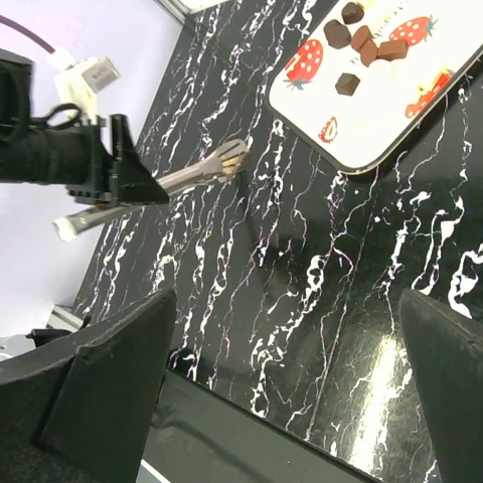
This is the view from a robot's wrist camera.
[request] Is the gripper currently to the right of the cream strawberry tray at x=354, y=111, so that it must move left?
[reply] No
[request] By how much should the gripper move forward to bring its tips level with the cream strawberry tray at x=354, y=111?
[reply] 389 mm
